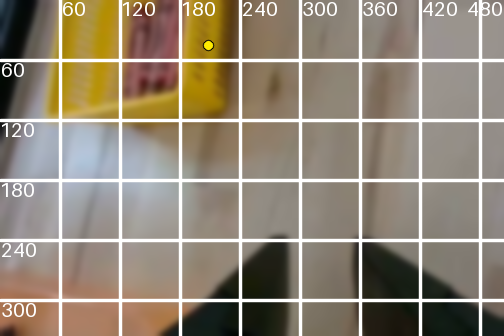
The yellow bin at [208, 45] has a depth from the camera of 0.246 meters.
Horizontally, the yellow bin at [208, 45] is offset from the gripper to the left.
